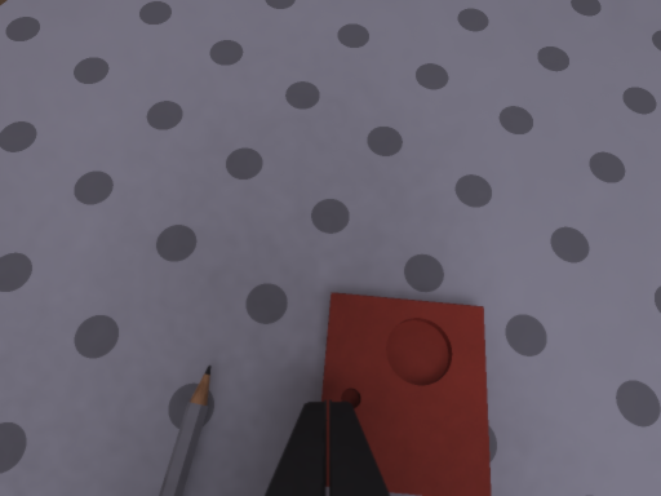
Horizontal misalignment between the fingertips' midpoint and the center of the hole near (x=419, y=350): 3.8 cm
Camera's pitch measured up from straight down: 21°
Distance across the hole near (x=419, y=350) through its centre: 2.3 cm
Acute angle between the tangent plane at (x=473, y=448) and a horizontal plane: 0°
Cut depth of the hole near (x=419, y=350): 0.5 cm
